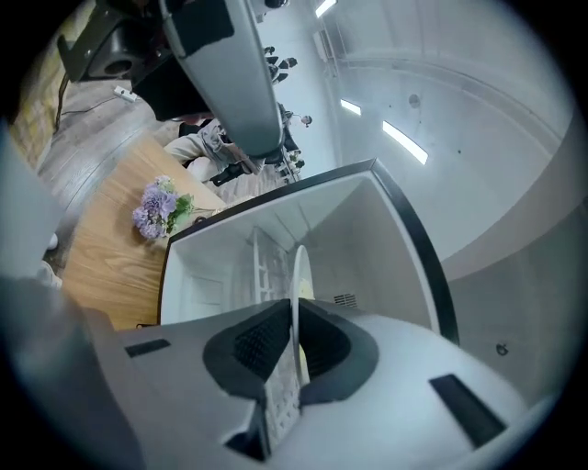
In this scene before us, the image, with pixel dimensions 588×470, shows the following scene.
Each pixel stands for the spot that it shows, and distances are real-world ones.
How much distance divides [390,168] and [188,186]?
439.6 centimetres

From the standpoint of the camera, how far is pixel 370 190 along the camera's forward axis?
166 millimetres

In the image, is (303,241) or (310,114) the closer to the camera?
(303,241)

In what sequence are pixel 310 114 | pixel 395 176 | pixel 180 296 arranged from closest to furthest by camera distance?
pixel 180 296, pixel 395 176, pixel 310 114

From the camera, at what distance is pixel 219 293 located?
0.326 m

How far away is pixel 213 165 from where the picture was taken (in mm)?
801

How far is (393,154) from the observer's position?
2797mm

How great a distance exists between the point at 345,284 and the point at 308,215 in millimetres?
191

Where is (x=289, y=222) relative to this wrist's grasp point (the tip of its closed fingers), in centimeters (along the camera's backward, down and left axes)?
(-12.9, -7.0, 0.0)

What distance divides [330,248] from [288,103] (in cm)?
536.8

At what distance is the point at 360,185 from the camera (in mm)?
176

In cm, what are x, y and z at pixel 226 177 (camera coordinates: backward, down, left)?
(-115.4, -50.6, 61.9)

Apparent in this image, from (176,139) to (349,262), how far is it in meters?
1.051

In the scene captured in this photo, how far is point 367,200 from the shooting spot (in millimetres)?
180

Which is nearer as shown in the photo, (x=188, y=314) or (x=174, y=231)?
(x=188, y=314)

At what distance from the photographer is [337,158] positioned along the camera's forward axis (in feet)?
17.085

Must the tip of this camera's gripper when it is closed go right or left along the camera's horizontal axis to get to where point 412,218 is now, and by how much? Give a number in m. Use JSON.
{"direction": "right", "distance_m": 0.136}

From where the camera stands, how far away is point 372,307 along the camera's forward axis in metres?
0.244

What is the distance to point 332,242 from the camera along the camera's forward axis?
0.320 metres

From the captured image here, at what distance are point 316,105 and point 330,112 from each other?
569 mm

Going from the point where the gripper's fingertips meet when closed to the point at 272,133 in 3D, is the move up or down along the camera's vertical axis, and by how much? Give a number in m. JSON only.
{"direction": "up", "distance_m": 0.099}

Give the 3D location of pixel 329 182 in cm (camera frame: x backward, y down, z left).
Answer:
(-17.8, -6.8, -4.8)

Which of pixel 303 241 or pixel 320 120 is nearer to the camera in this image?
pixel 303 241

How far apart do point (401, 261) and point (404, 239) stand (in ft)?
0.090

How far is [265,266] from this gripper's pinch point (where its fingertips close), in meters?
0.121

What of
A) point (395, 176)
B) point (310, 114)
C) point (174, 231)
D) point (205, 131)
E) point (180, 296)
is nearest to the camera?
point (180, 296)

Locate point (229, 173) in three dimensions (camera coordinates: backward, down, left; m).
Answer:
(-1.139, -0.533, 0.586)
